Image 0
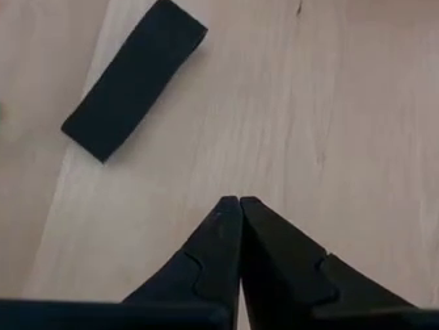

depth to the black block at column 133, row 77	14.2 centimetres.
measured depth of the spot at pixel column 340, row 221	15.4 centimetres.
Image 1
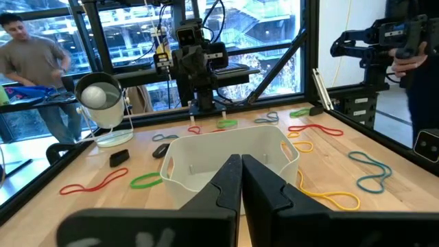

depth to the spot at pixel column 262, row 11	257.6 centimetres.
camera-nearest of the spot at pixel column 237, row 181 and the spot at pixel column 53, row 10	The spot at pixel column 237, row 181.
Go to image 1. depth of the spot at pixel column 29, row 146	292.5 centimetres.
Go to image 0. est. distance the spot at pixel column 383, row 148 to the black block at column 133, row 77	9.5 centimetres.
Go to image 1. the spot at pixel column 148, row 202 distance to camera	37.2 centimetres.
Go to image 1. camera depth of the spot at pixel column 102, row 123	63.9 centimetres.
